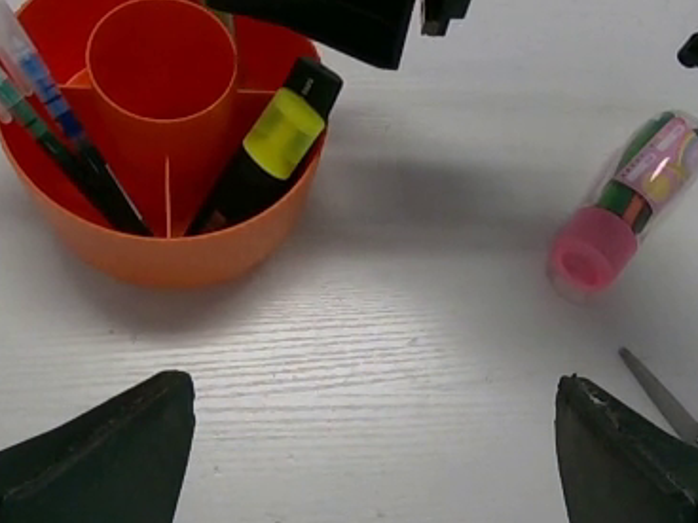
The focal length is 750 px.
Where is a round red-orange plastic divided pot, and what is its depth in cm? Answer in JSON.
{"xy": [165, 90], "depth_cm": 35.3}
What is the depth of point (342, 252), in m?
0.433
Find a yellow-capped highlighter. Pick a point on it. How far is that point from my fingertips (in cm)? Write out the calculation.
Where the fingertips would meet: at (370, 390), depth ≈ 14.9 cm
Yellow-capped highlighter: at (279, 143), depth ≈ 33.1 cm
Forward = object depth - fingertip depth = 33.1 - 14.9 = 18.2 cm
Right of the fingertips ≈ -4.7 cm
Down from the fingertips ≈ -8.9 cm
Total distance = sqrt(forward^2 + right^2 + down^2) = sqrt(18.2^2 + (-4.7)^2 + (-8.9)^2) = 20.8 cm
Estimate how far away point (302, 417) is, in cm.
40.1
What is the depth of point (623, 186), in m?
0.446
